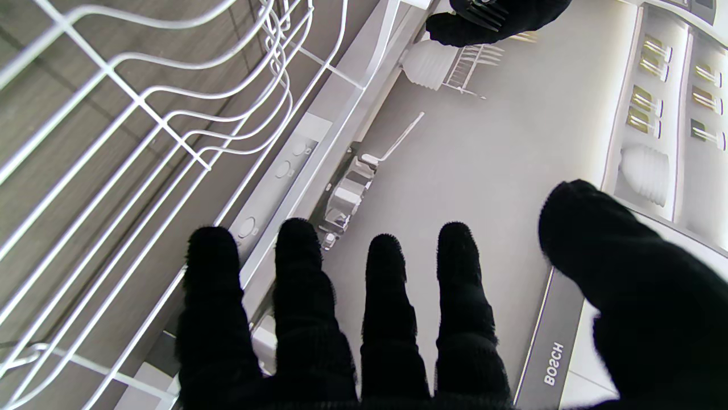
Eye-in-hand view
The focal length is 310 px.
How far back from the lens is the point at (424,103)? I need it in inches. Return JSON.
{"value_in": 20.7}
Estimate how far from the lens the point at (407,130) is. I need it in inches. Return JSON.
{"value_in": 20.4}
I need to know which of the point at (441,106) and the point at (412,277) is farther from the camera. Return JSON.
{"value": "point at (441,106)"}
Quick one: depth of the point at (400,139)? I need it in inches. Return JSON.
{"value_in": 20.0}
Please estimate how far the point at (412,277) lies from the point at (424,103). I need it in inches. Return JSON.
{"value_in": 11.3}
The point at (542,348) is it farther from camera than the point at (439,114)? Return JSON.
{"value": false}
